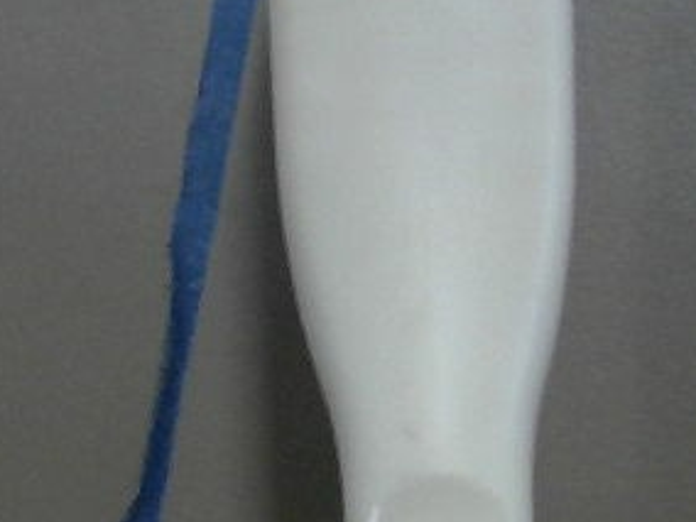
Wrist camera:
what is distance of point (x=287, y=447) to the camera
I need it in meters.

The depth is 0.243 m.

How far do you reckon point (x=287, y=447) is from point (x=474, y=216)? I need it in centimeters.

~9.4 cm

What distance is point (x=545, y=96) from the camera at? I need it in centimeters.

The depth is 17.8 cm.

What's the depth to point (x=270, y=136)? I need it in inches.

I'd estimate 9.9 in.

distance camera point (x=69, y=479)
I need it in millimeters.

I'd estimate 251 mm.

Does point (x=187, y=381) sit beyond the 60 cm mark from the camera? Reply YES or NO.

NO

